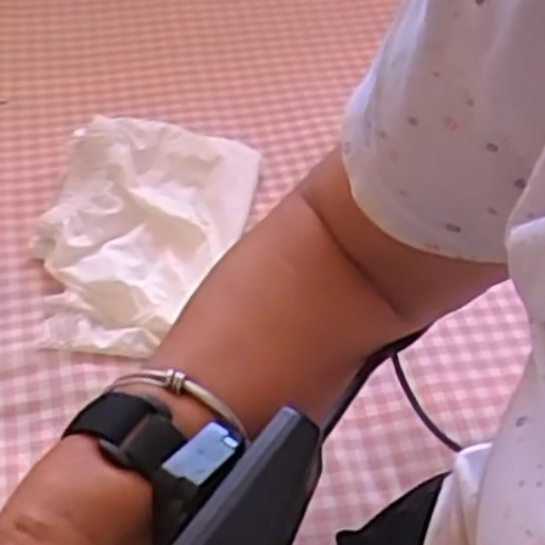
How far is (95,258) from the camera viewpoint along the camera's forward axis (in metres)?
0.65

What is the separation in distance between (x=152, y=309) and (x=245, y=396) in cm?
30.0

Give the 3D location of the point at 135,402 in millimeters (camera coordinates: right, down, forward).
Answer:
(-50, 47, 316)

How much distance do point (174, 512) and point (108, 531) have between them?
0.075ft

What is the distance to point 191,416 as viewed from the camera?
31.8 centimetres

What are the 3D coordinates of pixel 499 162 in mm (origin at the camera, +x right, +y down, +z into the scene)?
(65, -32, 256)

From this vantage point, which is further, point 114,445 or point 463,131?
point 114,445

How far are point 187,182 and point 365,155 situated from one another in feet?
1.40

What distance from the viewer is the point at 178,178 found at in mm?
724

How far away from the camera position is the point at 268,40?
1037 mm

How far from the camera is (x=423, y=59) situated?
26.5cm

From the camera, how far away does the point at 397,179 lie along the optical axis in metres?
0.30

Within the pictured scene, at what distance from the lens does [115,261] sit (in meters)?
0.65

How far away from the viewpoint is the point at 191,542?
0.28 m

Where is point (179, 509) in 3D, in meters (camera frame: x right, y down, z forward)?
(-0.031, 0.077, 0.290)

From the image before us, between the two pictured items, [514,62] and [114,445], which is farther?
[114,445]

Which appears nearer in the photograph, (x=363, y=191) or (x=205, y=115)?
(x=363, y=191)

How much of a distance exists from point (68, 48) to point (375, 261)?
2.371 feet

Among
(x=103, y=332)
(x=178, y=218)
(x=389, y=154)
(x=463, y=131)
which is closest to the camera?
(x=463, y=131)

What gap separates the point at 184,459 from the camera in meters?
0.30

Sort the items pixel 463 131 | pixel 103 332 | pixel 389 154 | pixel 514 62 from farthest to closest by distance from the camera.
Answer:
pixel 103 332, pixel 389 154, pixel 463 131, pixel 514 62

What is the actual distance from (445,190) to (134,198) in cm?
44.1

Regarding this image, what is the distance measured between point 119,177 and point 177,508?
43.9cm
